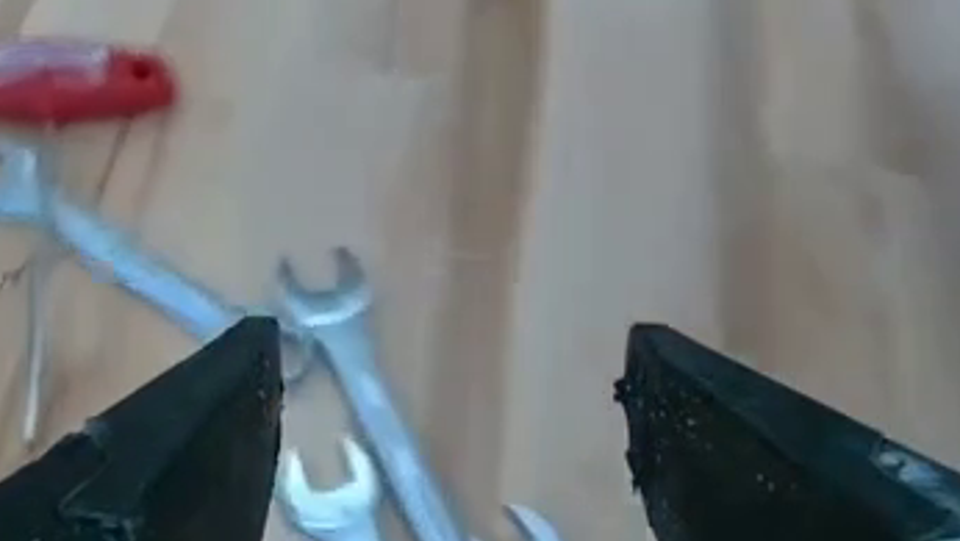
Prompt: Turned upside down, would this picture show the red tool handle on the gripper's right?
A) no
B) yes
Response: B

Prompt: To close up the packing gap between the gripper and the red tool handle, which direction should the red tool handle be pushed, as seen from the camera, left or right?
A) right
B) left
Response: A

